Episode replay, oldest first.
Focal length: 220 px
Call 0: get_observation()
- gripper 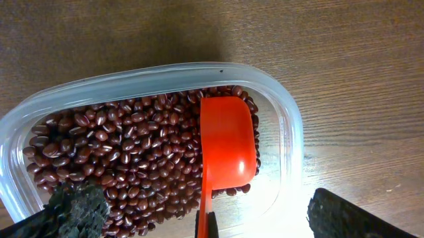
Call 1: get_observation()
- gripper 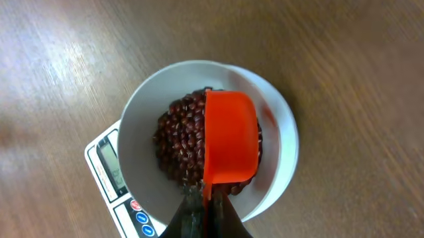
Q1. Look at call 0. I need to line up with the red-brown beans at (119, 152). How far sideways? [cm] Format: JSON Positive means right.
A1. {"right_cm": -5.4}

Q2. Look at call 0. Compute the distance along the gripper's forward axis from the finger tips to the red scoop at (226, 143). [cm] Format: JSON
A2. {"estimate_cm": 3.4}

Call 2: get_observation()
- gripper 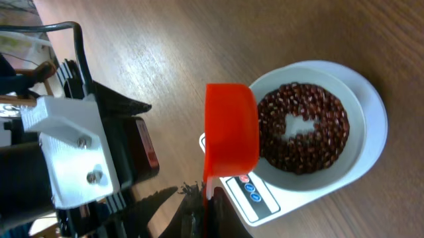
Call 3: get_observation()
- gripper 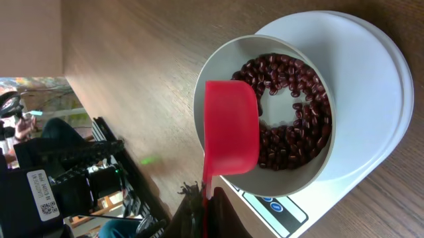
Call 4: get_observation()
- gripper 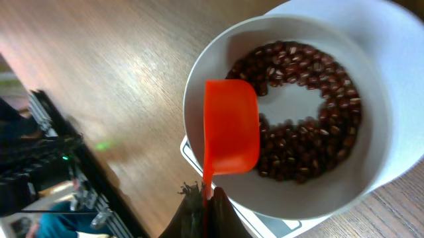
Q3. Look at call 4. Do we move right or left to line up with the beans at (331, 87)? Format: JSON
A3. {"estimate": "right"}

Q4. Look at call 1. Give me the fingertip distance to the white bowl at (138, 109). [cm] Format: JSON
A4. {"estimate_cm": 10.7}

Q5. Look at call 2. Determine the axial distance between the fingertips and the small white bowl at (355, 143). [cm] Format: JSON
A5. {"estimate_cm": 9.5}

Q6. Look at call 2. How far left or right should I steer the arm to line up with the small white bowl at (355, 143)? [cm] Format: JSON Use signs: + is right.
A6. {"right_cm": 13.1}

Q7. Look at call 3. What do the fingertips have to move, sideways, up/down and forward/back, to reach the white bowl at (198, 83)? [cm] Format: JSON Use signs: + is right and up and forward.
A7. {"right_cm": -1.1, "up_cm": 2.0, "forward_cm": 11.4}

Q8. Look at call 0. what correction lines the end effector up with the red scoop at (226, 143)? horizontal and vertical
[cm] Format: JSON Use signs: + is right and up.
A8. {"right_cm": 0.9, "up_cm": 0.7}

